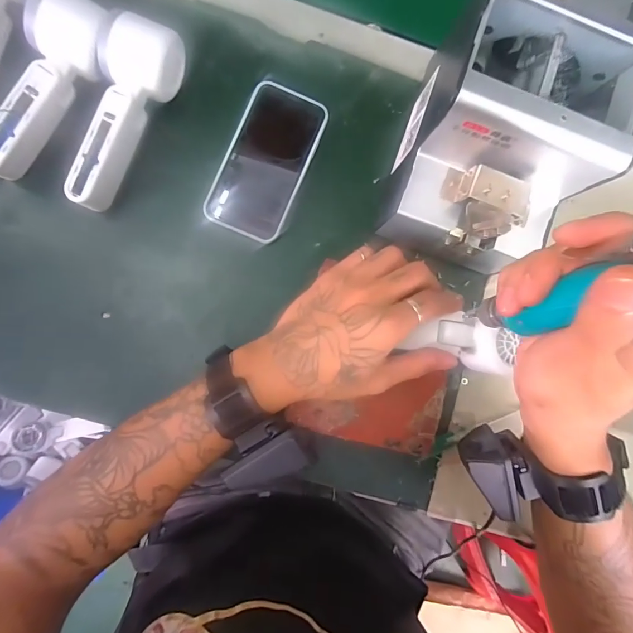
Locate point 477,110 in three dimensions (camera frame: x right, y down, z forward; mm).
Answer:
(102, -131, 240)

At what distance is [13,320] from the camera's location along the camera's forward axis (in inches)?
13.20

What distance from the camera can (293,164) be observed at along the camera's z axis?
1.173 ft

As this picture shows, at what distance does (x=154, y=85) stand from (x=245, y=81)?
8.5 centimetres

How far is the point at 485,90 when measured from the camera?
234mm

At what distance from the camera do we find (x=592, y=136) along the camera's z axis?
0.241m

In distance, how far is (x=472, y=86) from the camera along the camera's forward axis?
233mm

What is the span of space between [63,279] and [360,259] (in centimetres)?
26.4

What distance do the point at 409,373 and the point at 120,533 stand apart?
0.780 feet

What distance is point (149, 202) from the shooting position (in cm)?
35.4

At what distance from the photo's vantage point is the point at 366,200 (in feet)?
1.223

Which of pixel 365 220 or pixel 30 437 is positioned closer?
pixel 365 220

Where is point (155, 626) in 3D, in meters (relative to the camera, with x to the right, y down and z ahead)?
(-0.100, 0.192, 0.248)

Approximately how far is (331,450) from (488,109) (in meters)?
0.298

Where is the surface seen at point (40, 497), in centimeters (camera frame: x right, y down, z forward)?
(-19.6, 12.7, 28.0)

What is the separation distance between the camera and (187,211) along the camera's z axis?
0.354 meters

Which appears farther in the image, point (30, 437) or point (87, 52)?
point (30, 437)

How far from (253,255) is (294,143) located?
0.114 m

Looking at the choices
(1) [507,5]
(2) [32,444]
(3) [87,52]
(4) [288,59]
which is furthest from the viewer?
(2) [32,444]

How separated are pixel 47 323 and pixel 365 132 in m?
0.344

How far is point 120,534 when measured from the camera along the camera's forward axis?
28.0 centimetres

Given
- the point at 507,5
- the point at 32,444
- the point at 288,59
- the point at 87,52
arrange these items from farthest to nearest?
the point at 32,444
the point at 288,59
the point at 87,52
the point at 507,5

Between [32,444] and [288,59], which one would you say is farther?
[32,444]
